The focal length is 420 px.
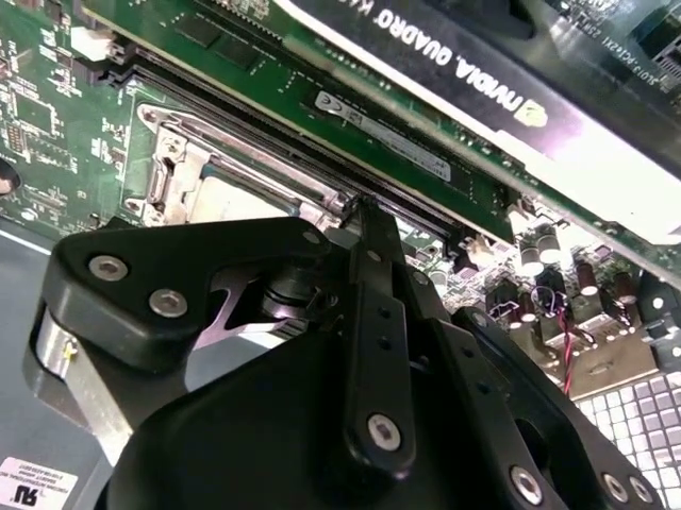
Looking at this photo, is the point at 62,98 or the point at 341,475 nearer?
the point at 341,475

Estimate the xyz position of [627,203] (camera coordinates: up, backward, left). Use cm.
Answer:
(0.8, -7.0, -4.8)

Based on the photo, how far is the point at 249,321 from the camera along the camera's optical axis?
106 millimetres

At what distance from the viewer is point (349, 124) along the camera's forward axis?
0.13m

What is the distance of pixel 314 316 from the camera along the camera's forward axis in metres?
0.11

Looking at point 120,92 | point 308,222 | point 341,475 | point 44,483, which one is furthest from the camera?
point 44,483

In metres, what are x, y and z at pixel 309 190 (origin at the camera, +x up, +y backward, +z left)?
(0.025, -0.173, 0.012)

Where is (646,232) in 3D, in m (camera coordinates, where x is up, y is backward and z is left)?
(0.003, -0.073, -0.054)

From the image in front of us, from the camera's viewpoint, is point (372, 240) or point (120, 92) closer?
point (372, 240)

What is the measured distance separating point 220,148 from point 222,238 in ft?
0.26

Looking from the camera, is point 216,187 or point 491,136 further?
point 216,187

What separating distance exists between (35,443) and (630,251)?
237 mm

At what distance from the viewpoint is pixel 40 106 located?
0.556ft

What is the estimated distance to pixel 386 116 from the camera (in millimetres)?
138

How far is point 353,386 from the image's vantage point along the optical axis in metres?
0.07

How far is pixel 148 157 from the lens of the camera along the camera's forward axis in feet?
0.58

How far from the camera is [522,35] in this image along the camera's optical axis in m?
0.07

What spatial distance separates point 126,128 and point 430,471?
0.545 feet

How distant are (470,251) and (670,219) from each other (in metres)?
0.09

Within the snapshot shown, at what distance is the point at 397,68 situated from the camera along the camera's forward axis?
6.1cm

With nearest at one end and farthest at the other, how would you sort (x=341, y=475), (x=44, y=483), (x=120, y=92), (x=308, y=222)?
(x=341, y=475) < (x=308, y=222) < (x=120, y=92) < (x=44, y=483)

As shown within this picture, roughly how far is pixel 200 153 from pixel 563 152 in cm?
13.5

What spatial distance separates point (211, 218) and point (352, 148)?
9.1cm
